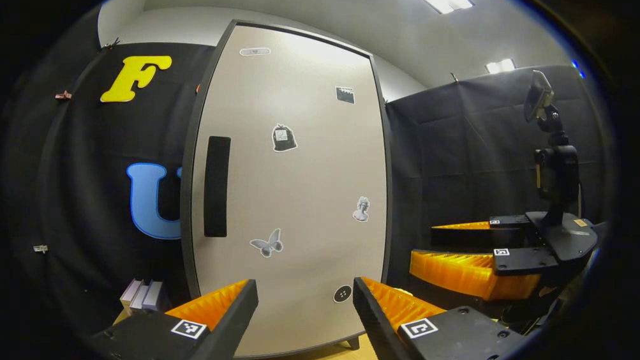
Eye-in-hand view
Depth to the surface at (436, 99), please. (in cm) Approx. 109.4 centimetres
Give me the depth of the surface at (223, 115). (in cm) Approx. 27.7 centimetres
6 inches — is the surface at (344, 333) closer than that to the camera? No
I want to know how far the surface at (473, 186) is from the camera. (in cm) Approx. 90.3 centimetres
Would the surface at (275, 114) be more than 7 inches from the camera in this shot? Yes
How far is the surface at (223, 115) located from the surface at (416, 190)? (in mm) Approx. 1213 millimetres
